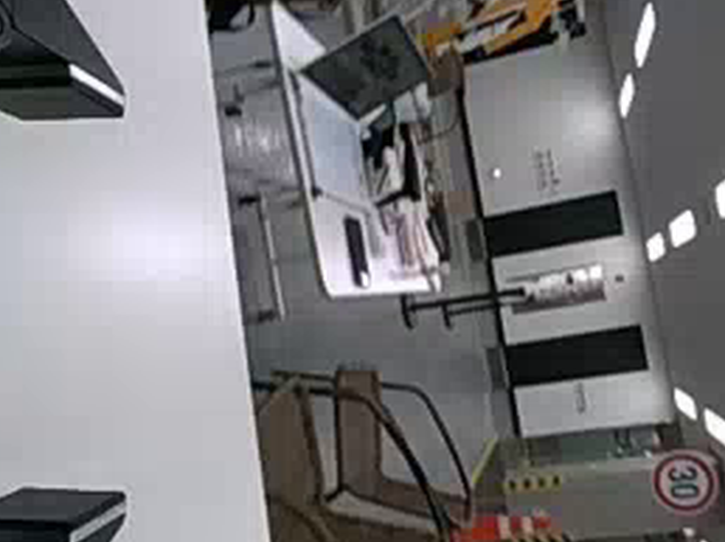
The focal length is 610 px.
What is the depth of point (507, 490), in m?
7.896
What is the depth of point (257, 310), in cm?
244.4
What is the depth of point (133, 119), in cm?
51.9
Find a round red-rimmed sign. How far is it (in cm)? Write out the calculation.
Location: (684, 473)
Edge pixels: (653, 484), (717, 484)
Apparent size = 717 − 653 = 64 px
True size ≈ 44.3 cm
Depth = focal length × true size / apparent size = 610 × 44.3 / 64 = 422.2 cm
